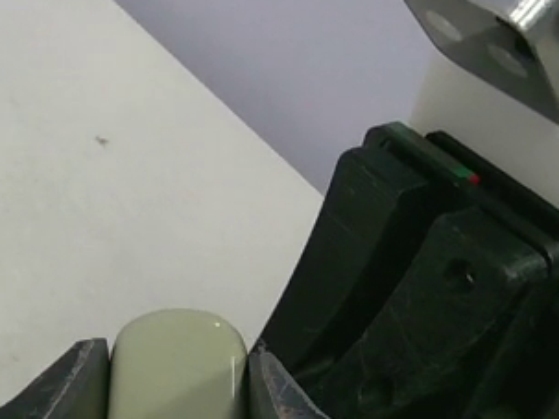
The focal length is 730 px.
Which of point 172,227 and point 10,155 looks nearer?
point 10,155

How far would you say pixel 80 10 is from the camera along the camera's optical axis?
732 mm

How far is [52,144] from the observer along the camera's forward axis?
58.8cm

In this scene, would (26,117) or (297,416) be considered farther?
(26,117)

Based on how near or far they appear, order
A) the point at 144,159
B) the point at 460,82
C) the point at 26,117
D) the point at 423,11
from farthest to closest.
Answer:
the point at 144,159 → the point at 26,117 → the point at 460,82 → the point at 423,11

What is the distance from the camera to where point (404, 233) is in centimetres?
17.6

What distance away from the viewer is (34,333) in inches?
18.37

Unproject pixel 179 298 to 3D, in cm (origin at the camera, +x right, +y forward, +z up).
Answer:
(-7.9, 56.7, -7.0)

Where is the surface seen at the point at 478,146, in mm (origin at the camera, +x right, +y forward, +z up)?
(47, 182, 14)

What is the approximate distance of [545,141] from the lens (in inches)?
6.43

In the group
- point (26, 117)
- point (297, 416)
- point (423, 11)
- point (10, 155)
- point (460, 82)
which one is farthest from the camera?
point (26, 117)

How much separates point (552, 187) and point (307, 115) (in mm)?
637

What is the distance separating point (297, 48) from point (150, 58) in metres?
0.151

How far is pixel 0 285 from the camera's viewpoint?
47.5cm

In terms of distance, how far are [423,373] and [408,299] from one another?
0.017m

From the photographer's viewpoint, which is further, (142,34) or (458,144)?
(142,34)

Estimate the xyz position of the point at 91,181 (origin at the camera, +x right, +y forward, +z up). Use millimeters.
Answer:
(-155, 589, 23)

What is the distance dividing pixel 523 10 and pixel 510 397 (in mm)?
97

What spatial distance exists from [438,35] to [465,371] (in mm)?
75

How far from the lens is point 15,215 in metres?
0.520

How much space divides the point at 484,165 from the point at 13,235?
407mm

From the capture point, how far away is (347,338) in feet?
0.606

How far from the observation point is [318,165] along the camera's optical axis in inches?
32.11
